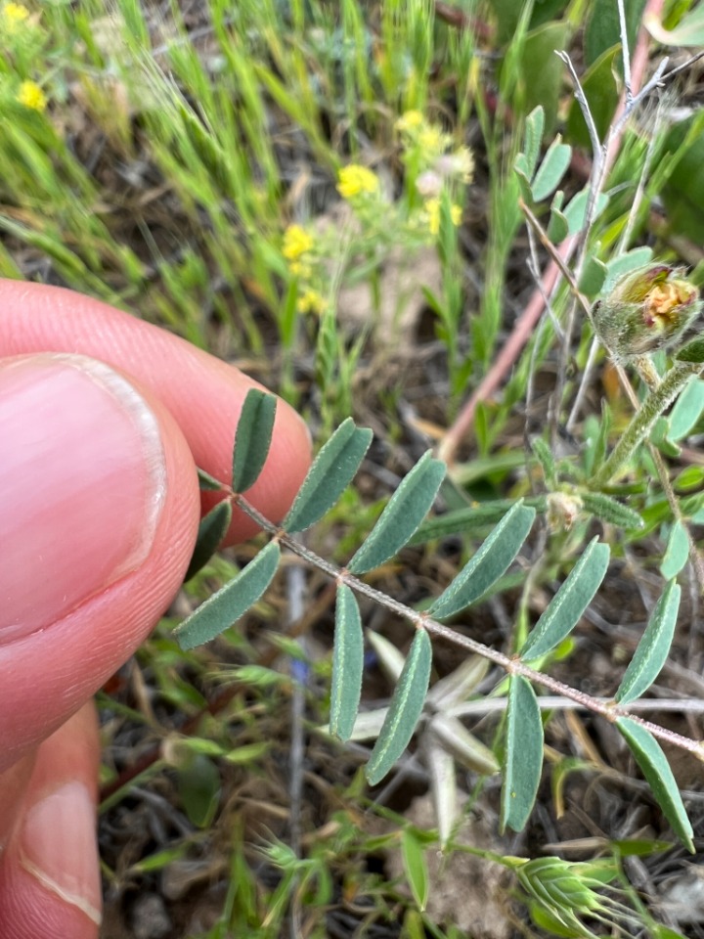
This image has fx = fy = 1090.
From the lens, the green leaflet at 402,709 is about 72 mm away.
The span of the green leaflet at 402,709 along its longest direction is 11 mm.
